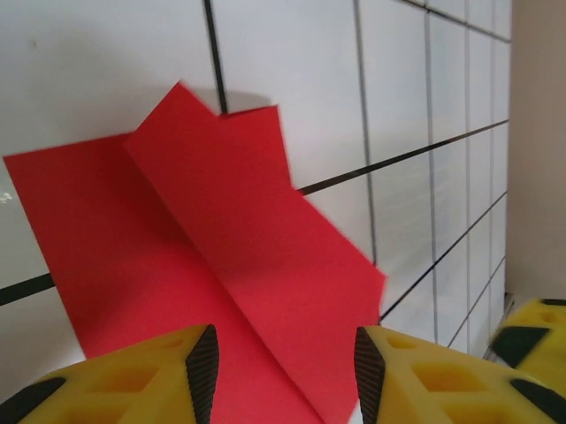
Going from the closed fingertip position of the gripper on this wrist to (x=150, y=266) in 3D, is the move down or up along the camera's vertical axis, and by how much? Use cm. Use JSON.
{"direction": "up", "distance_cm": 1.8}

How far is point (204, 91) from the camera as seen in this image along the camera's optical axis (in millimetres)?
120

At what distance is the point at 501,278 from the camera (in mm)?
516

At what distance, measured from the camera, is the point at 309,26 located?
0.158 metres

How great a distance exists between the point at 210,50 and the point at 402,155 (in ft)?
0.525

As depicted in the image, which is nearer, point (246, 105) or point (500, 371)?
point (500, 371)

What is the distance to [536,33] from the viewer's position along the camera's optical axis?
498 mm

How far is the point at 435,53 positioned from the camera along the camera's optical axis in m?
0.269

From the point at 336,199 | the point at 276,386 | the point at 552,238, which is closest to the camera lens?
the point at 276,386

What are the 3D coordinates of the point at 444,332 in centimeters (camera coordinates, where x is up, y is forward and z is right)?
(-11.4, 33.3, 15.6)

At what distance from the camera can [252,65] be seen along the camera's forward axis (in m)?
0.135

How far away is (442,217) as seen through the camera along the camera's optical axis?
0.305m

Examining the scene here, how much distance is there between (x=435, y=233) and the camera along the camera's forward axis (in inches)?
11.61

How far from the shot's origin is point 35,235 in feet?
0.285

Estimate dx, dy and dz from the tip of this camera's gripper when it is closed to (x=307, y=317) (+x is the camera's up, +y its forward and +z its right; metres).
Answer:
(-0.003, 0.031, 0.008)

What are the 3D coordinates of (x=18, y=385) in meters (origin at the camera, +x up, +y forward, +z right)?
(-0.043, 0.086, -0.066)

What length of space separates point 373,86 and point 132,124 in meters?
0.149

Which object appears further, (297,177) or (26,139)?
(297,177)

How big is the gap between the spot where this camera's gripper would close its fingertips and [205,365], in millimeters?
22

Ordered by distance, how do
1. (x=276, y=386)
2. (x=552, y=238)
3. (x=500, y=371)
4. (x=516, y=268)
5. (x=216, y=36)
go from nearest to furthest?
(x=500, y=371), (x=216, y=36), (x=276, y=386), (x=552, y=238), (x=516, y=268)

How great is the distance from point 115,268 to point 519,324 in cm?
18.1

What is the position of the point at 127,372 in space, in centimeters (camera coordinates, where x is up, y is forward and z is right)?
(-3.2, 7.1, -3.1)

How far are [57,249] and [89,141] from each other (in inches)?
1.18

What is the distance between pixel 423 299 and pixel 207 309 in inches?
8.49

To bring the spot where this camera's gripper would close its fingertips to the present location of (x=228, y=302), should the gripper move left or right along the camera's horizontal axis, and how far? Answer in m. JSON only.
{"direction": "left", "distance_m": 0.022}

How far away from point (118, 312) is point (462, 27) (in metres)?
0.358

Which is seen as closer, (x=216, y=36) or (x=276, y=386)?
(x=216, y=36)
